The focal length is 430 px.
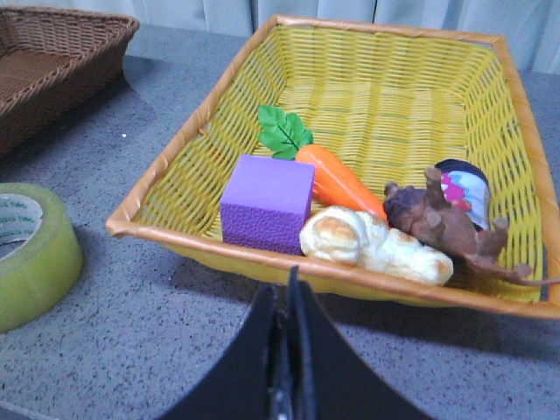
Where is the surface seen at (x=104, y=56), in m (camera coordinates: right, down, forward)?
(-0.210, -0.174, 0.528)

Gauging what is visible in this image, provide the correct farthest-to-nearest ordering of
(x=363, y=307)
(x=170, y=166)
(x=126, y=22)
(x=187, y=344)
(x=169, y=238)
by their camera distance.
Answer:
(x=126, y=22) → (x=170, y=166) → (x=363, y=307) → (x=187, y=344) → (x=169, y=238)

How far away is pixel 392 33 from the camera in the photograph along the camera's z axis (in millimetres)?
526

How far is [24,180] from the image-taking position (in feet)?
1.398

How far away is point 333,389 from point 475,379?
253 millimetres

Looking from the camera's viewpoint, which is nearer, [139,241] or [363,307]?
[363,307]

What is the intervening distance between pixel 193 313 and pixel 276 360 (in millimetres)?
241

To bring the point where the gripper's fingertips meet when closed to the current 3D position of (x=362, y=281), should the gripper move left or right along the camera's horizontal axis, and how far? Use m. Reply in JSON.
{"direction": "right", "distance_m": 0.047}

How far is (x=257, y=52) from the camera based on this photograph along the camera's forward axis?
1.650 ft

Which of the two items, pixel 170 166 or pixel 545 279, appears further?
pixel 170 166

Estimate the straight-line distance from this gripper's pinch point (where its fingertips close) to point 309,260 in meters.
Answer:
0.145

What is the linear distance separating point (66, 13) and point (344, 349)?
2.216 feet

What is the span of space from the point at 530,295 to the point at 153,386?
240 mm

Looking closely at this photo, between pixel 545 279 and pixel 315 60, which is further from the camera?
pixel 315 60

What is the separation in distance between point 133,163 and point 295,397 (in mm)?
397

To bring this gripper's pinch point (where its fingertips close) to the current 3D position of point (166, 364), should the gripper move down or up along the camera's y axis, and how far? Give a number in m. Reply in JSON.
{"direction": "down", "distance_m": 0.075}

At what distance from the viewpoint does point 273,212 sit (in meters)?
0.292

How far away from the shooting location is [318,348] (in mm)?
81

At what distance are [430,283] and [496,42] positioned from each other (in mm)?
375

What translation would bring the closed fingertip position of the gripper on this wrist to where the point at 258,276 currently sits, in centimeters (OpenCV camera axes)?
(-1.6, 2.2, 18.6)

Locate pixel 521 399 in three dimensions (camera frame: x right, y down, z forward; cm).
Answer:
(15.0, 12.2, 26.6)

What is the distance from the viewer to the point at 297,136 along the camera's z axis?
401 mm

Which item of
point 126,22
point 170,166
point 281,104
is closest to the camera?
point 170,166

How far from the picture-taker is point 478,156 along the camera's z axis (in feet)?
1.407

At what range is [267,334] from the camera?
0.086m

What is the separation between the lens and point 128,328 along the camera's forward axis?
0.987 ft

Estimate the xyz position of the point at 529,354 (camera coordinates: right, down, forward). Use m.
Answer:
(0.168, 0.103, 0.290)
